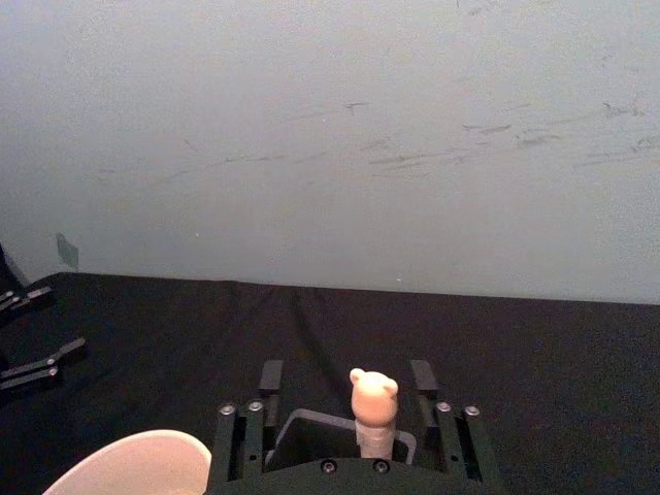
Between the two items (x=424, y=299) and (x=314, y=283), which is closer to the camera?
(x=424, y=299)

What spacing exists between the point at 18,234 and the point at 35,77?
377 mm

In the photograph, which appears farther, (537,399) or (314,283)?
(314,283)

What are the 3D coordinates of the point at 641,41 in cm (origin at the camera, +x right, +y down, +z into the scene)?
(23.1, -15.1, 29.6)

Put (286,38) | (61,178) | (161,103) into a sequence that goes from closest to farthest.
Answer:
(286,38) < (161,103) < (61,178)

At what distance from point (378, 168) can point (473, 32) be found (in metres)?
0.150

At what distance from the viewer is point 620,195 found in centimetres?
35.3

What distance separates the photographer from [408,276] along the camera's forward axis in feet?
1.589

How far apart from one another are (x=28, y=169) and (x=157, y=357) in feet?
1.396

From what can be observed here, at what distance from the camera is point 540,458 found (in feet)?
0.939

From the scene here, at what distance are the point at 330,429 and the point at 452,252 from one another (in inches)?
11.70

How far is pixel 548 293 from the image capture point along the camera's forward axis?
0.427 metres

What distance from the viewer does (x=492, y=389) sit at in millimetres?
344

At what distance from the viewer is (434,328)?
0.421m

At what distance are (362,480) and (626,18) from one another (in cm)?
36.3

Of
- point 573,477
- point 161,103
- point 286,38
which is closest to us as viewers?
point 573,477

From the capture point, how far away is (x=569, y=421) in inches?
12.00

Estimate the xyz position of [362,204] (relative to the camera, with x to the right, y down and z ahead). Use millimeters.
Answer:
(39, -48, 458)

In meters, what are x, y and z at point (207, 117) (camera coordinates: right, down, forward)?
(-0.141, -0.154, 0.476)

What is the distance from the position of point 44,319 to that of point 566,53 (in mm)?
754

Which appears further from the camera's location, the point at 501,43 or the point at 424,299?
the point at 424,299

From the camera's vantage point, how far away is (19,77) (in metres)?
0.562

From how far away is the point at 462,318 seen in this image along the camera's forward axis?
0.423m
